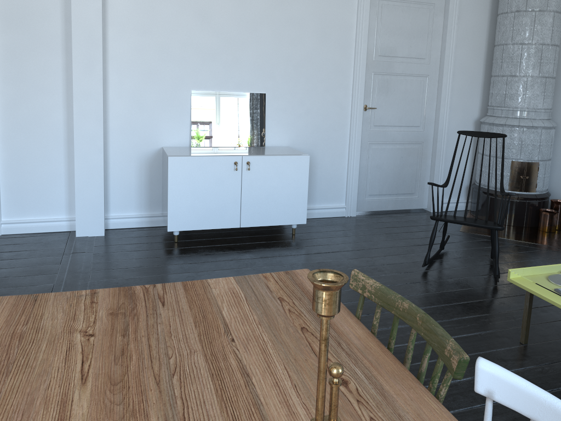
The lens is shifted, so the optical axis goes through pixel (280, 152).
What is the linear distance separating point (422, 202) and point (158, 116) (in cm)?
301

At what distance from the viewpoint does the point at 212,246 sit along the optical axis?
3.93 m

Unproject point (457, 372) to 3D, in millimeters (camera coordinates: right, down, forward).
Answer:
(349, 433, 952)

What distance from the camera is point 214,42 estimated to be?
4.33 metres

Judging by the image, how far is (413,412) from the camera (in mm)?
943

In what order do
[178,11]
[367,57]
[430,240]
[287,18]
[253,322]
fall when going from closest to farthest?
[253,322] → [430,240] → [178,11] → [287,18] → [367,57]

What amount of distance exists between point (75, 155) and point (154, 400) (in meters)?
3.32

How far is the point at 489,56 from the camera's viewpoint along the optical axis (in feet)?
17.4

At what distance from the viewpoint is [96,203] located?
4.03 m

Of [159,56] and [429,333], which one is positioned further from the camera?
[159,56]

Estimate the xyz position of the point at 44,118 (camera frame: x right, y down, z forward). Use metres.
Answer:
(-1.95, -0.29, 3.99)

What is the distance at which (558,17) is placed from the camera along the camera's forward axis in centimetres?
471

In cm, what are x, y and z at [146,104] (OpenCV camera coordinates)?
(-118, -42, 423)

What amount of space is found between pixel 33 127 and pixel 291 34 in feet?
7.84

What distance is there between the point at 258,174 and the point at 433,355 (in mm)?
2053

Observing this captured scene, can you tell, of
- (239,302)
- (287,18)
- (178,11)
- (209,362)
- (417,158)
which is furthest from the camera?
(417,158)

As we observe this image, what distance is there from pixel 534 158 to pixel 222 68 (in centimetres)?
320

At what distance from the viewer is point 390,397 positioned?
99 cm

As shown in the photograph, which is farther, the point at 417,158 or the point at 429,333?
the point at 417,158

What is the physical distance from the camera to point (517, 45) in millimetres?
4780

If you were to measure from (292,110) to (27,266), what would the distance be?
258cm

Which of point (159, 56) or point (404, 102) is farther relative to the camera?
point (404, 102)

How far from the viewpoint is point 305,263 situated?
3.65 meters
